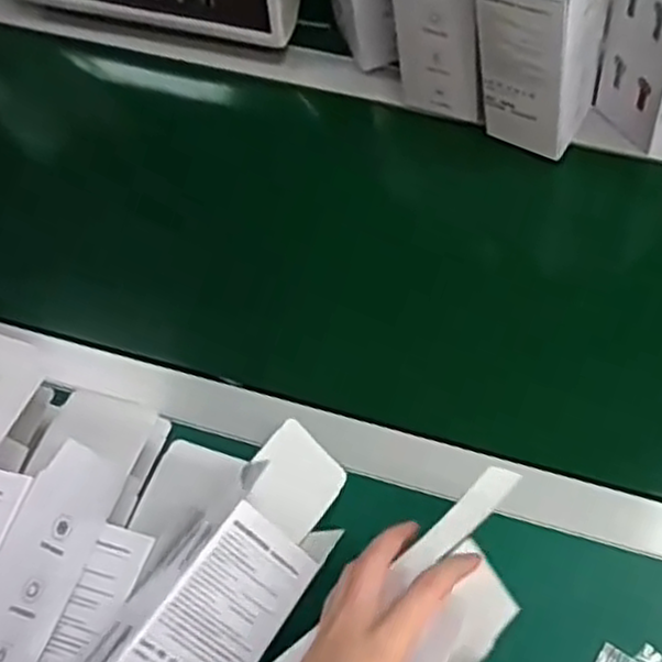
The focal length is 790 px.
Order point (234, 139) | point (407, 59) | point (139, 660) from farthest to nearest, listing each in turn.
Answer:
point (234, 139) > point (407, 59) > point (139, 660)

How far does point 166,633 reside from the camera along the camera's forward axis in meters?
0.445

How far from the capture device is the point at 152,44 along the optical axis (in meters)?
0.909

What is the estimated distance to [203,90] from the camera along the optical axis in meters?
0.958

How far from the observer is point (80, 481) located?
1.691 ft

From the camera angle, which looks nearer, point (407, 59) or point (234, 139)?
point (407, 59)

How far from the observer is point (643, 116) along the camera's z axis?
65.6cm

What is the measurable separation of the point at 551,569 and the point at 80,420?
355 millimetres

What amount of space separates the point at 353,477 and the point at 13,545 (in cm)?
23.1

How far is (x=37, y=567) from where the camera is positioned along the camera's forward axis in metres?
0.491

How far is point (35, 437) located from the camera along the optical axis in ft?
1.907

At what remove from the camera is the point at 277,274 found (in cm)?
105.7

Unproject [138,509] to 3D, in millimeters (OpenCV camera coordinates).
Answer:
(-142, 138, 614)

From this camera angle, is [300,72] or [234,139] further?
[234,139]

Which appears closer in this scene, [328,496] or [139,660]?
[139,660]

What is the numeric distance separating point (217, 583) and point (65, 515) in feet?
0.366

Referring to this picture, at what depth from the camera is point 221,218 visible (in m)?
1.066

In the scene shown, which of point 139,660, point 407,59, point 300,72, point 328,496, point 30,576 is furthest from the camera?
point 300,72

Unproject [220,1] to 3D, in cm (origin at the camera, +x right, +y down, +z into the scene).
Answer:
(-9.2, -29.1, 78.8)

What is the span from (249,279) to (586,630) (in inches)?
26.75

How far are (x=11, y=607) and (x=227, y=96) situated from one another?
63.8cm

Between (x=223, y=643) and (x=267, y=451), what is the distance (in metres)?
0.145

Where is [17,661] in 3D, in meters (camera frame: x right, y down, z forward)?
(-0.182, 0.197, 0.481)
